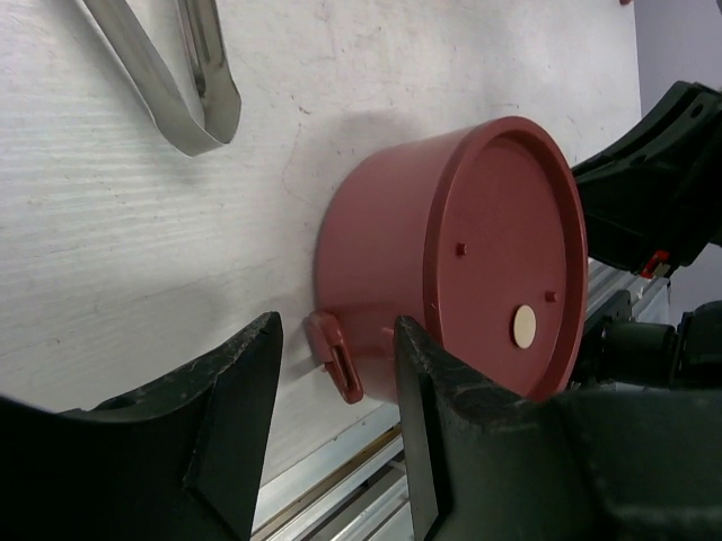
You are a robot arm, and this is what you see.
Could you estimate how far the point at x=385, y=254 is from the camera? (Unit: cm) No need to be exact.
Roughly 17 centimetres.

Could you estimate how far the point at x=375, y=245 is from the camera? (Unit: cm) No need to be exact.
Roughly 18 centimetres.

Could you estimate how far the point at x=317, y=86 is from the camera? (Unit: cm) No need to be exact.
Roughly 21 centimetres.

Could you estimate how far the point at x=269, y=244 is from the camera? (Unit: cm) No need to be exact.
Roughly 19 centimetres.

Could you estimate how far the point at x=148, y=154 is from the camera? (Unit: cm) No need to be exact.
Roughly 16 centimetres.

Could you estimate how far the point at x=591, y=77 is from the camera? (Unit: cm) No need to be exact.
Roughly 44 centimetres.

